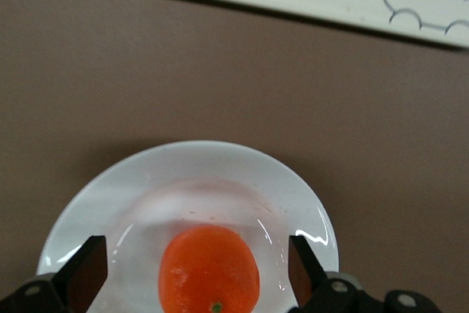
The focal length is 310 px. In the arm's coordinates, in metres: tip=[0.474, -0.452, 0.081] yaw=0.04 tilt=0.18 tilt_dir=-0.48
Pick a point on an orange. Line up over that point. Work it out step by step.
Orange: at (209, 273)
Where the gripper would land: (188, 187)
Error right in the picture ≈ 0.008 m
Error up in the picture ≈ -0.043 m
Picture right, in the arm's axes = (cos(yaw), sin(yaw)) = (cos(0.04), sin(0.04)) = (0.999, 0.040)
Picture up, in the arm's axes = (-sin(yaw), cos(yaw)) = (-0.040, 0.999)
Move = error right · picture right + error up · picture up = 0.008 · (0.999, 0.040) + (-0.043) · (-0.040, 0.999) = (0.010, -0.043) m
Target = tip + move = (0.474, -0.452) + (0.010, -0.043) = (0.484, -0.495) m
Distance to move = √(0.010² + (-0.043)²) = 0.044 m
Already lined up (within 0.02 m)? 0.044 ≥ 0.02, so no
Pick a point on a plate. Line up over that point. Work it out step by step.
Plate: at (170, 189)
Where the gripper would land: (188, 187)
Error right in the picture ≈ -0.015 m
Error up in the picture ≈ 0.000 m
Picture right, in the arm's axes = (cos(yaw), sin(yaw)) = (cos(0.04), sin(0.04)) = (0.999, 0.040)
Picture up, in the arm's axes = (-sin(yaw), cos(yaw)) = (-0.040, 0.999)
Move = error right · picture right + error up · picture up = -0.015 · (0.999, 0.040) + 0.000 · (-0.040, 0.999) = (-0.015, -0.001) m
Target = tip + move = (0.474, -0.452) + (-0.015, -0.001) = (0.459, -0.453) m
Distance to move = √((-0.015)² + (-0.001)²) = 0.015 m
Already lined up (within 0.02 m)? 0.015 < 0.02, so yes
